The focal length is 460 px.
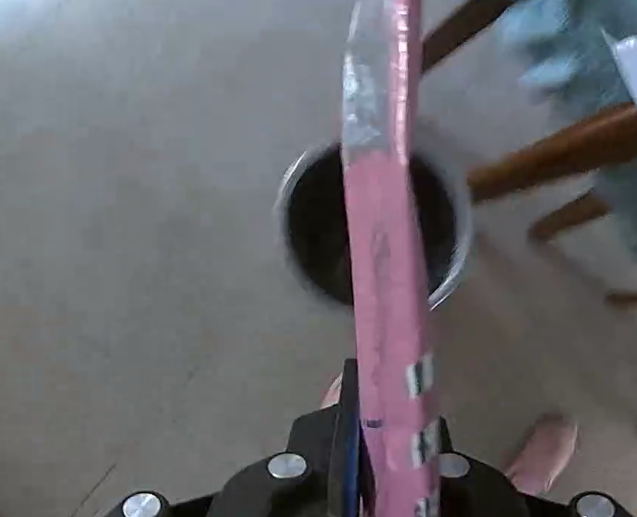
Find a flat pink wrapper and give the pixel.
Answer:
(387, 252)

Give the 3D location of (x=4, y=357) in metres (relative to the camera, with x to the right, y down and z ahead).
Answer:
(-0.552, 0.162, 0.655)

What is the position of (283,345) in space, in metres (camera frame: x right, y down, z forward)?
(-0.053, 0.128, 0.678)

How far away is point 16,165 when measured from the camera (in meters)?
0.685

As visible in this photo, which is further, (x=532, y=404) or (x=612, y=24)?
(x=532, y=404)

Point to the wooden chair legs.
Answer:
(563, 147)

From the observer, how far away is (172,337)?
0.670 metres

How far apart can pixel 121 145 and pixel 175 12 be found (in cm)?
26.3

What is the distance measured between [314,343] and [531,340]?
1.109ft

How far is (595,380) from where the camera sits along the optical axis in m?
0.664

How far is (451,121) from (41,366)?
0.785 metres

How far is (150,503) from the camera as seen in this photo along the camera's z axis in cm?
7.0

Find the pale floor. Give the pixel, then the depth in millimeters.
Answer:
(69, 177), 687 millimeters

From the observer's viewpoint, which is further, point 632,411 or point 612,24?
point 632,411

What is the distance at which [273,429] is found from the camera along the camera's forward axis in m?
0.670

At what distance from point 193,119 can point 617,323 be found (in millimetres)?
790

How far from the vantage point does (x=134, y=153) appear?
0.693m

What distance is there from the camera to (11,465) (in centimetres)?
63.9

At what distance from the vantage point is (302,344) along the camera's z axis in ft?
2.232
